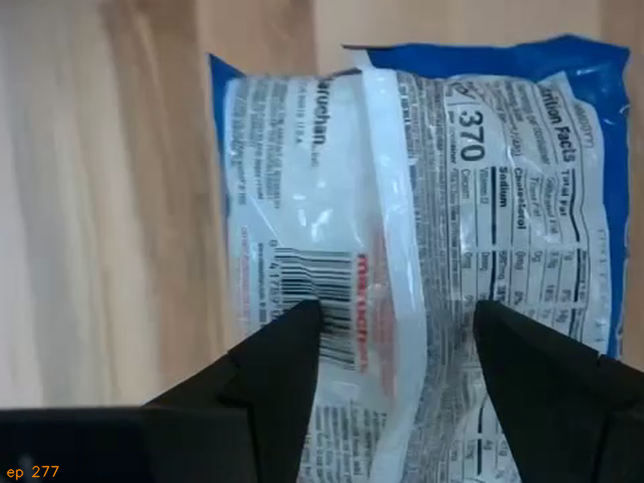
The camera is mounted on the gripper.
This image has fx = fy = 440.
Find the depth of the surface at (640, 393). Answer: 5.7 cm.
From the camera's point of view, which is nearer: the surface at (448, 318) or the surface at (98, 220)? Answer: The surface at (448, 318).
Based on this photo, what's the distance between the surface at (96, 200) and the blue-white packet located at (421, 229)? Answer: 15.1 cm.
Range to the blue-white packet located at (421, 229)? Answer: 10.2 cm.
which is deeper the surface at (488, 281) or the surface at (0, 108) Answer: The surface at (0, 108).
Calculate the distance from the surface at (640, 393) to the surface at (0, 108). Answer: 23.6 cm.
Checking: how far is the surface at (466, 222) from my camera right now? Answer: 10.3 cm.
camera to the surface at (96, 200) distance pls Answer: 19.3 cm.
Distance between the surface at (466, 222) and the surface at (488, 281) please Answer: 1.6 cm.
